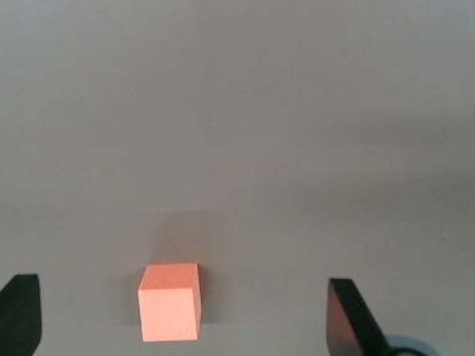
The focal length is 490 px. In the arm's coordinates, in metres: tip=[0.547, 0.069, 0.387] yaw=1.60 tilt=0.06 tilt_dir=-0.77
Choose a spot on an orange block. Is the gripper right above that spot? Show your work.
Orange block: at (169, 301)
Where the gripper would land: (221, 109)
Offset right in the image ~ -0.056 m
Offset up in the image ~ -0.203 m
Image right, in the arm's axes = (cos(yaw), sin(yaw)) = (cos(1.60), sin(1.60)) = (-0.029, 1.000)
Image up, in the arm's axes = (-sin(yaw), cos(yaw)) = (-1.000, -0.029)
Move = offset right * image right + offset up * image up = -0.056 * (-0.029, 1.000) + (-0.203) * (-1.000, -0.029) = (0.205, -0.050) m
New position = tip + move = (0.547, 0.069) + (0.205, -0.050) = (0.752, 0.019) m
Length of the move = sqrt(0.205**2 + (-0.050)**2) = 0.211 m
Lined up (within 0.02 m)? 0.211 >= 0.02, so no
